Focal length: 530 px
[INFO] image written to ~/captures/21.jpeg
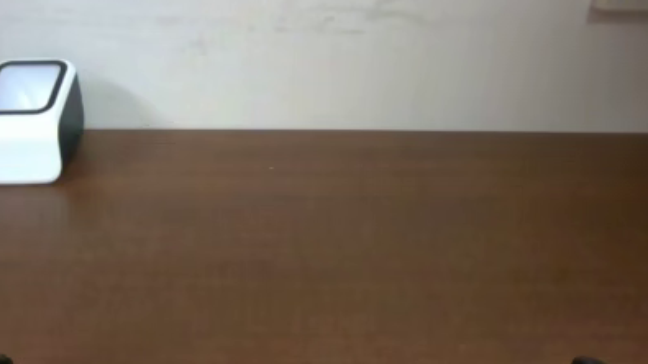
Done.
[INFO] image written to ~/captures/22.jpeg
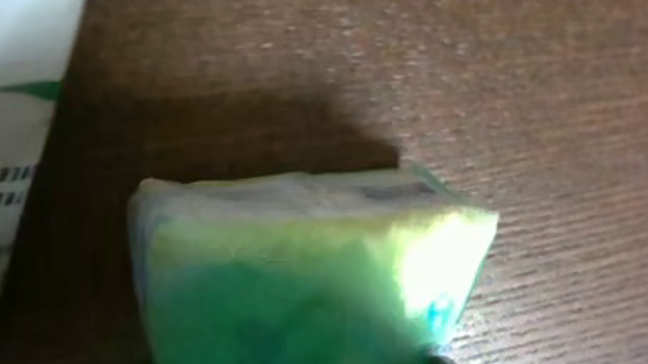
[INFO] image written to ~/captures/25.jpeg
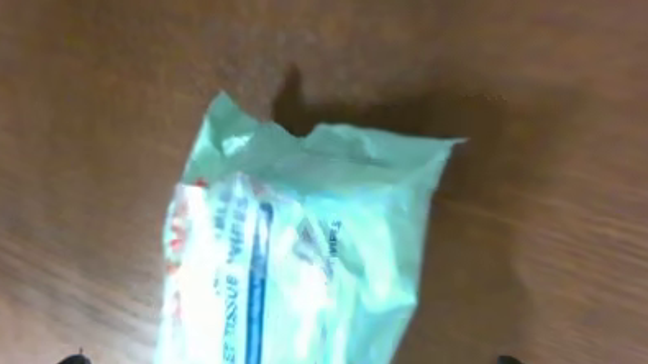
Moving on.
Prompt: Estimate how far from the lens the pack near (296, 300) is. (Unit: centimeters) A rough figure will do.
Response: about 13 centimetres

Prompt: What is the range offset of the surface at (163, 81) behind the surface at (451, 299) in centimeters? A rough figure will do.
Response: about 4 centimetres

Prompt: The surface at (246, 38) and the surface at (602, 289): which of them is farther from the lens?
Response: the surface at (246, 38)

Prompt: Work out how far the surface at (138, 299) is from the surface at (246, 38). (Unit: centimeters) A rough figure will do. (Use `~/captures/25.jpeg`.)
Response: about 11 centimetres

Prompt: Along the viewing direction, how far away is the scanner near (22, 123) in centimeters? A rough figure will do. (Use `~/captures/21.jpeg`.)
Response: about 47 centimetres

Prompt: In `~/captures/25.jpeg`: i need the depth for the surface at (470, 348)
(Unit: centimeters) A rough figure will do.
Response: about 15 centimetres

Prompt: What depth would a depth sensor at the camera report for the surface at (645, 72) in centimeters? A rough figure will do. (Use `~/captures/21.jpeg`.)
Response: about 63 centimetres

